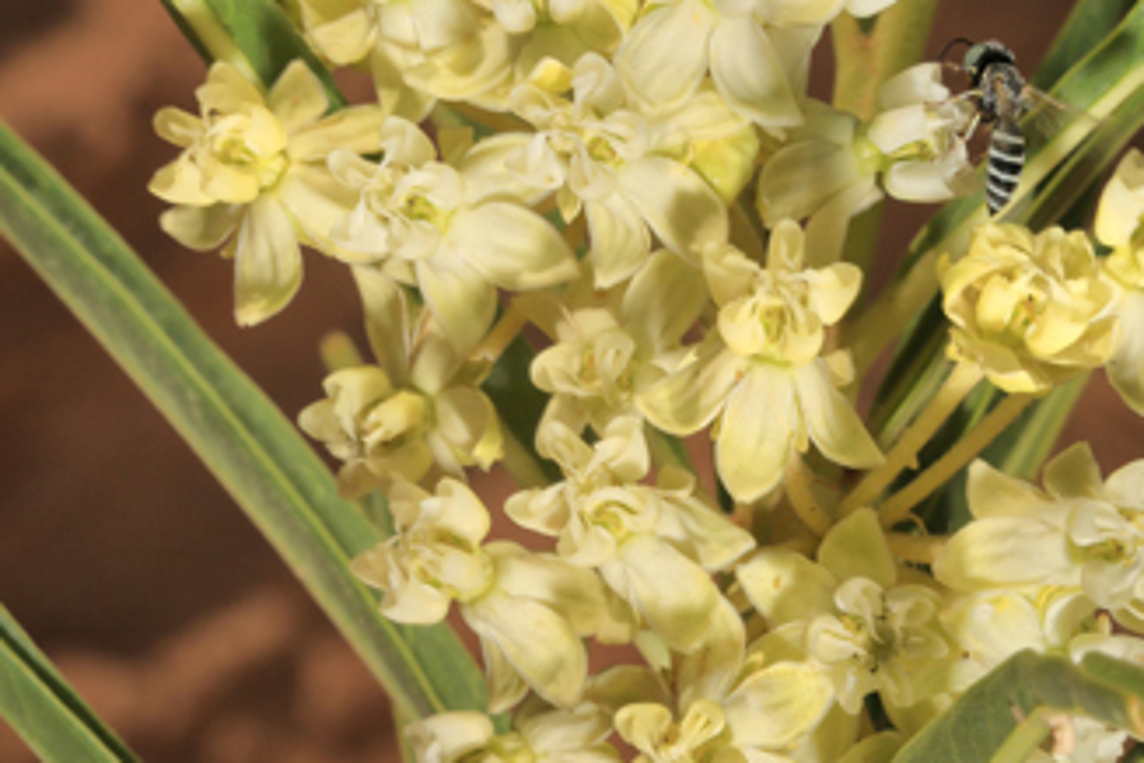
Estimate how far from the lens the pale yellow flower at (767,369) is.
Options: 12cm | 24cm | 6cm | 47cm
12cm
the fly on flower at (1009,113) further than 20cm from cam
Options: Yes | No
No
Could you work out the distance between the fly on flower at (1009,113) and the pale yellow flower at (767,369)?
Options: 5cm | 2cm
2cm
